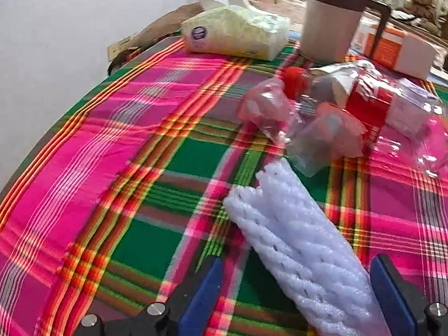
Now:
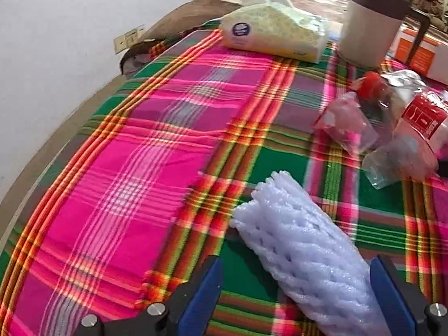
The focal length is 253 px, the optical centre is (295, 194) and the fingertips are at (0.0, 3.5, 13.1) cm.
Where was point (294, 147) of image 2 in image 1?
[218, 137]
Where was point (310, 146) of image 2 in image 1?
[234, 135]
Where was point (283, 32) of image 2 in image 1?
[236, 33]
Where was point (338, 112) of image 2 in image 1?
[262, 101]
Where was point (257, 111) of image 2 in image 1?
[194, 107]
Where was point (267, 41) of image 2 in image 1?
[222, 42]
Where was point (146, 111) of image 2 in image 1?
[100, 111]
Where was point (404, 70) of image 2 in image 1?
[359, 60]
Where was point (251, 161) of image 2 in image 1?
[173, 151]
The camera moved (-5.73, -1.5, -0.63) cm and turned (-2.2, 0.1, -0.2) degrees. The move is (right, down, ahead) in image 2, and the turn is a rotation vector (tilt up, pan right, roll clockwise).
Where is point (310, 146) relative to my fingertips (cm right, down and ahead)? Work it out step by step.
Same point in image 1: (234, 135)
Lens distortion: small
Without the rotation = (234, 135) rotated by (2.2, -0.1, 0.2) degrees = (233, 124)
Shift in x = 233 - 310 = -77 px
Pixels from centre = 233 - 295 = -62 px
Depth = (focal length · move right - pixels from centre · move ahead) / shift = (253 · (-5.73) - (-62) · (-0.63)) / (-77) = (-1449.69 - 39.06) / (-77) = -1488.75 / (-77) = 19.3 cm
Right of the camera = (x - centre x) · depth / focal length = (310 - 295) · 19.3 / 253 = 1.1 cm
Down from the camera = (y - centre y) · depth / focal length = (146 - 194) · 19.3 / 253 = -3.7 cm
Offset = (right, down, depth) - fingertips = (1.1, -3.7, 19.3) - (0.0, 3.5, 13.1) = (1.1, -7.2, 6.2) cm
Between the fingers? no
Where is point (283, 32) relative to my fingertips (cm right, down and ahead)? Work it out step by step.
Same point in image 1: (236, 33)
Lens distortion: too large to triangulate
Estimated depth ≈ 25.8 cm
Right of the camera ≈ -1.5 cm
Down from the camera ≈ -19.3 cm
Offset = (right, down, depth) - fingertips = (-1.5, -19.3, 25.8) - (0.0, 3.5, 13.1) = (-1.5, -22.8, 12.7) cm
Between the fingers? no
